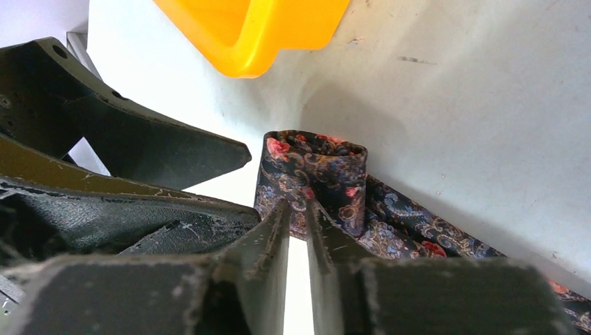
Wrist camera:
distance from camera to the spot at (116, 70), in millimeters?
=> I'd say 357 mm.
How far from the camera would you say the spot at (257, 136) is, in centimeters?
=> The camera is 21.0 cm from the spot at (257, 136).
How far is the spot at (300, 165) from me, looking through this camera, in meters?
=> 0.137 m from the camera.
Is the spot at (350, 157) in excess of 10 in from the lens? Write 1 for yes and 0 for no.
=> 0
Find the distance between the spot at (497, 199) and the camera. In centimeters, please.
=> About 12.0 cm from the camera.
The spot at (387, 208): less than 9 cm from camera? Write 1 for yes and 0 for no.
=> 0
